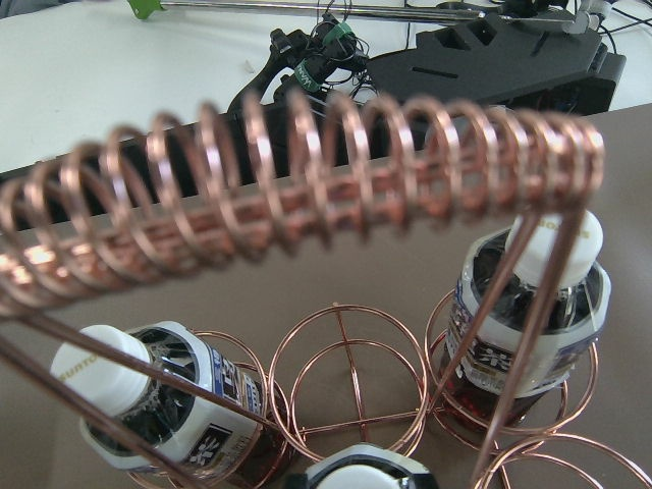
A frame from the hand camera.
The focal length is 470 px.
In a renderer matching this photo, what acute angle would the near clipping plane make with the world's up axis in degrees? 57
